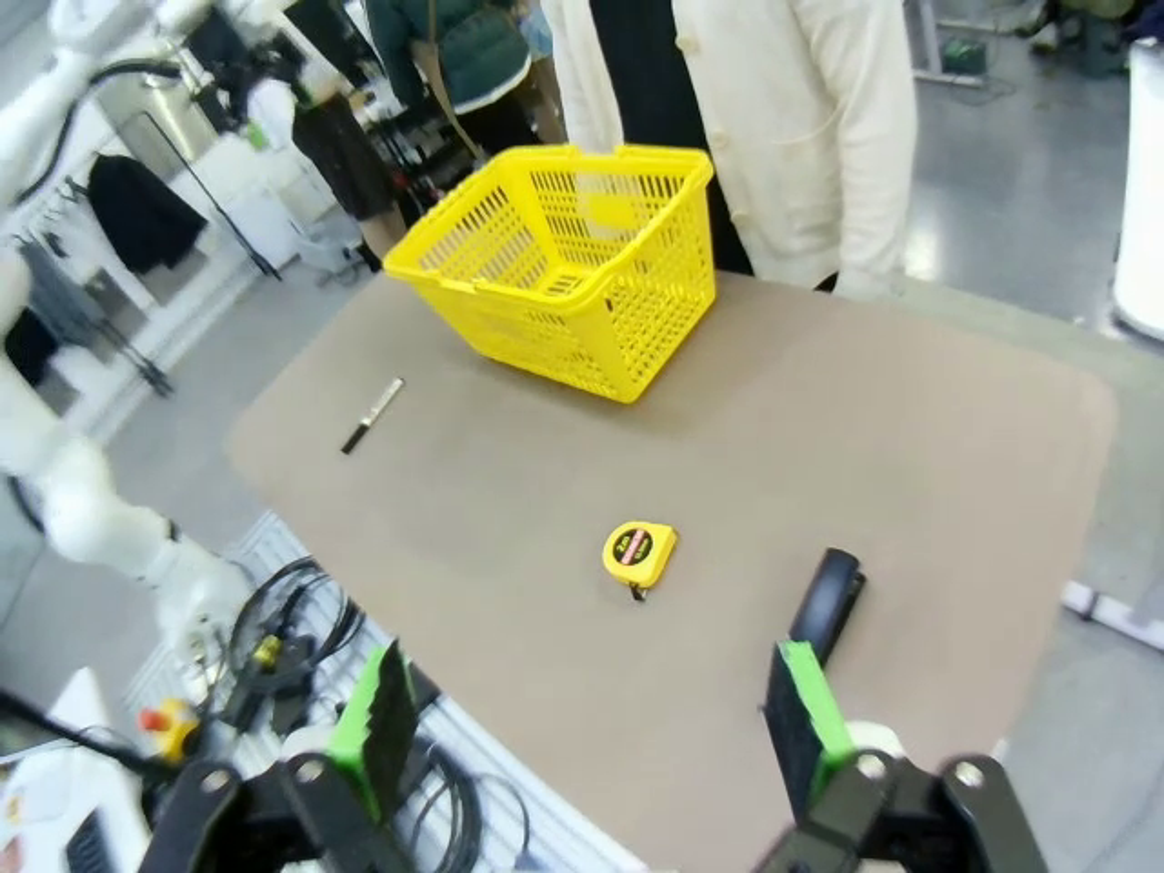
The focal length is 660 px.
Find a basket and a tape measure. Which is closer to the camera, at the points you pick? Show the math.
Basket: pixel (564, 259), depth ≈ 90.8 cm
Tape measure: pixel (637, 553), depth ≈ 58.4 cm
Comparison: 58.4 < 90.8
Closer: tape measure
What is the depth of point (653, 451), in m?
0.708
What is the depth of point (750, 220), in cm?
73.3
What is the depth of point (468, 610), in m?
0.707
